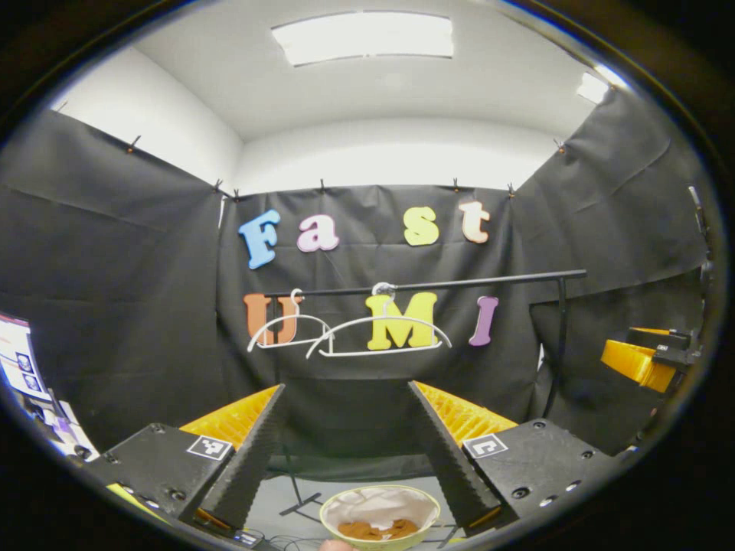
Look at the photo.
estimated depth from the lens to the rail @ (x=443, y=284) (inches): 20
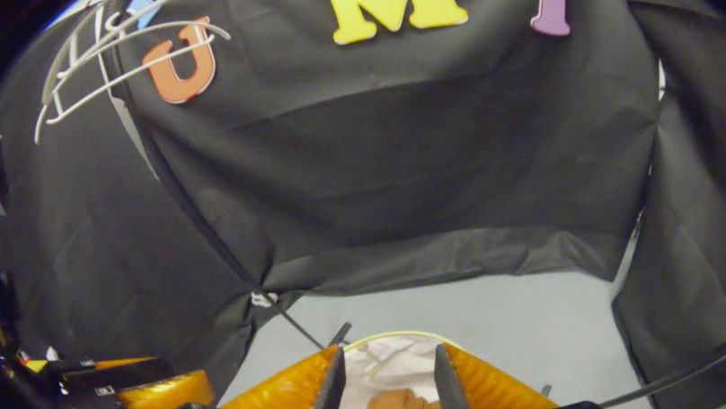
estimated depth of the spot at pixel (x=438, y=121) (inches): 31
